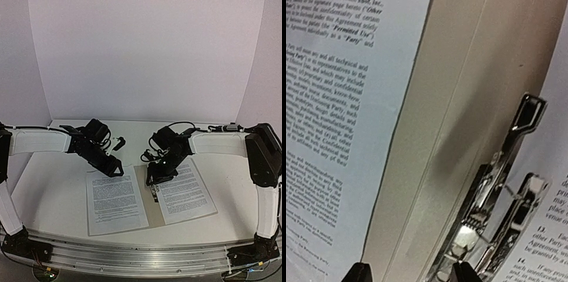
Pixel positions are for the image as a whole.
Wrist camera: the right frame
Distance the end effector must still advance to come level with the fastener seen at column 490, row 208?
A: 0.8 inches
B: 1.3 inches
B
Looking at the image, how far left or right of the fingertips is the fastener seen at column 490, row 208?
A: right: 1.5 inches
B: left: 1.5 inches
A
